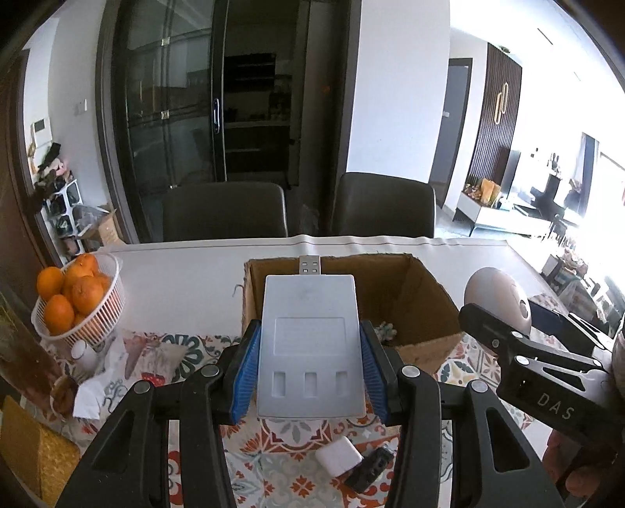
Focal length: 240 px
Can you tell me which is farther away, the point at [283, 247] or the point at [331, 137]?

the point at [331, 137]

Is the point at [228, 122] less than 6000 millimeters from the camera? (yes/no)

yes

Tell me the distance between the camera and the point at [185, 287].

roughly 447 millimeters

